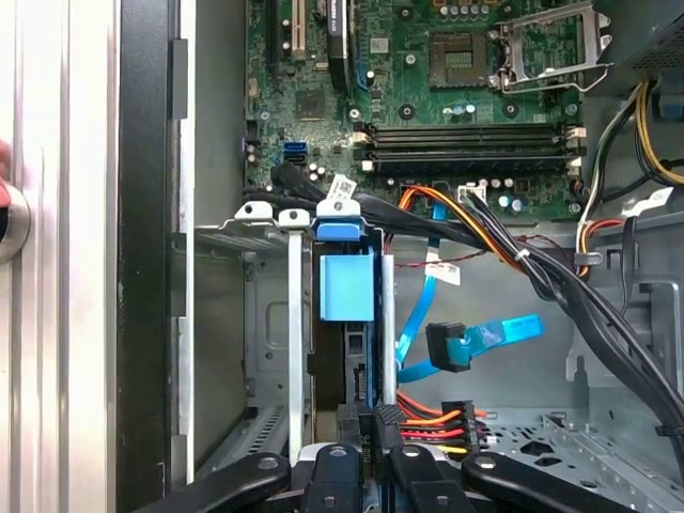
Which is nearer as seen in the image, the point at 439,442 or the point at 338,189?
the point at 439,442

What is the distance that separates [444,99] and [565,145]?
0.299ft

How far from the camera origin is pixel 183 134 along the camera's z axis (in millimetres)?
163

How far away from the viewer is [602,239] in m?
0.270

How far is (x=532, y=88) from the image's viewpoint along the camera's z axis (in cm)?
30.2

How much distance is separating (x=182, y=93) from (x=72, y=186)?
0.239 m

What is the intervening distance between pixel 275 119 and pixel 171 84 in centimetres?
16.0

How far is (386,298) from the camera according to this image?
0.178 m

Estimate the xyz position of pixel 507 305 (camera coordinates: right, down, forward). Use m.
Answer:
(0.127, 0.033, 0.319)

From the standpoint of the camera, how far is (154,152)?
157 mm

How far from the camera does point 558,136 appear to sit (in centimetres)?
29.4

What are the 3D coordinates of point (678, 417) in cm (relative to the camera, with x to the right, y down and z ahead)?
(14.8, 6.8, 18.4)

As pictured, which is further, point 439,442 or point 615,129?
point 615,129

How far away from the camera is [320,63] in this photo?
31.1 centimetres

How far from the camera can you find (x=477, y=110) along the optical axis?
30.7 cm

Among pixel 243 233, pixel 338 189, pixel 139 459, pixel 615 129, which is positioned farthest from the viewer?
pixel 615 129

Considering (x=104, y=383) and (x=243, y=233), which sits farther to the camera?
(x=104, y=383)

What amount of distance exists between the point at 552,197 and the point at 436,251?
4.29 inches

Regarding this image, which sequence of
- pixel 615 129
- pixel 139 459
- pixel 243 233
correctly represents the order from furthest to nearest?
pixel 615 129 > pixel 243 233 > pixel 139 459

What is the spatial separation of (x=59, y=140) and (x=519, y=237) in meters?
0.373

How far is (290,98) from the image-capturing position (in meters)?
0.315

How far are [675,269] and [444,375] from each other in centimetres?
16.3

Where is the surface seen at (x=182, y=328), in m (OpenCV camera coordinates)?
(-0.060, 0.026, 0.161)
